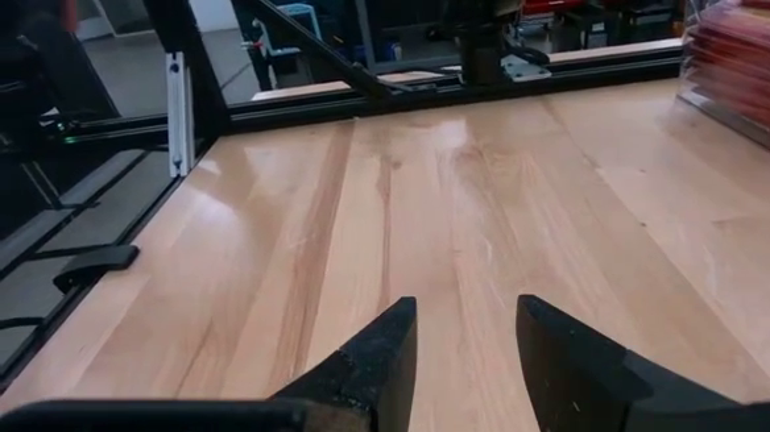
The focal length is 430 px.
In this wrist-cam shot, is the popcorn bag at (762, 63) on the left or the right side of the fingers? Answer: Right
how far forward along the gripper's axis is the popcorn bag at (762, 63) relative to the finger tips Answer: 29.0 cm
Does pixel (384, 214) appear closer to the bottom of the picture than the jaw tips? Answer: No
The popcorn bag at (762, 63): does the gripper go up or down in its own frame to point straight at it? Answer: Up
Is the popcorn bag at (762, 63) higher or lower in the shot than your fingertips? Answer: Higher
